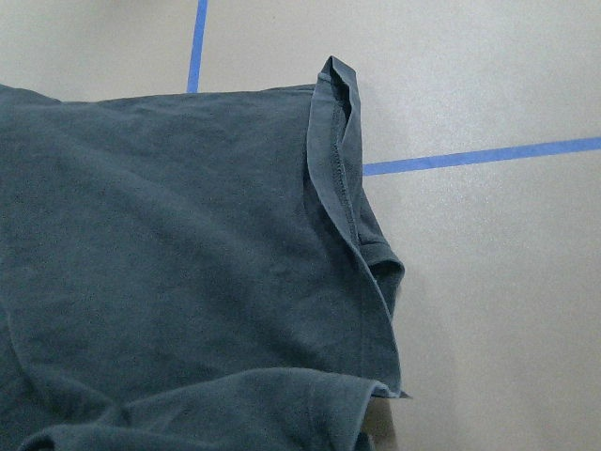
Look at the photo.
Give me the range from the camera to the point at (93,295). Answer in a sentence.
It's about 10.8 inches away.

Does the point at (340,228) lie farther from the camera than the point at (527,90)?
no

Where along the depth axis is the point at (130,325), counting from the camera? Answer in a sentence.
It's about 10.2 inches away.

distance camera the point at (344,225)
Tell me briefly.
Somewhere near 10.6 inches.

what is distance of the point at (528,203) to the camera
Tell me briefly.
Somewhere near 11.1 inches.

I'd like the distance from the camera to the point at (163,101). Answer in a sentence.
It's 14.5 inches away.

